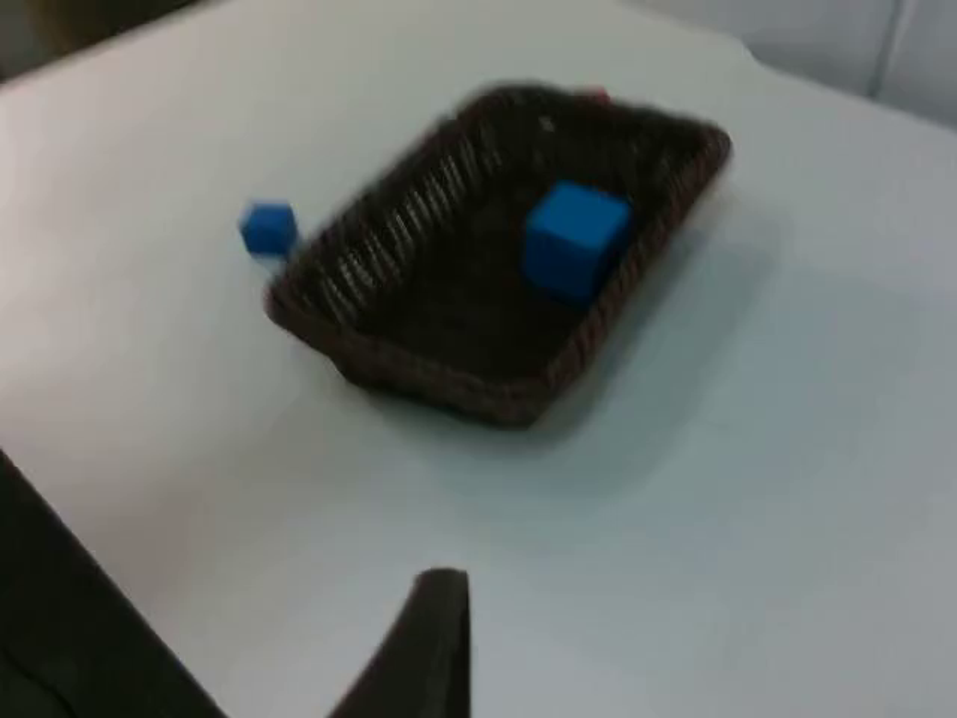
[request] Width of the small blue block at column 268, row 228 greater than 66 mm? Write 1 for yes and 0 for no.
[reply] 0
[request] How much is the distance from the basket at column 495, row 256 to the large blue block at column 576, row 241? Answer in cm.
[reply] roughly 9.1 cm
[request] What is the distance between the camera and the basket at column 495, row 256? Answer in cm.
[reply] roughly 61.4 cm
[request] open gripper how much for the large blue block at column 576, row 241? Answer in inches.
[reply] roughly 2.2 in
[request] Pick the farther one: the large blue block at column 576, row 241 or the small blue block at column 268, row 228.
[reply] the small blue block
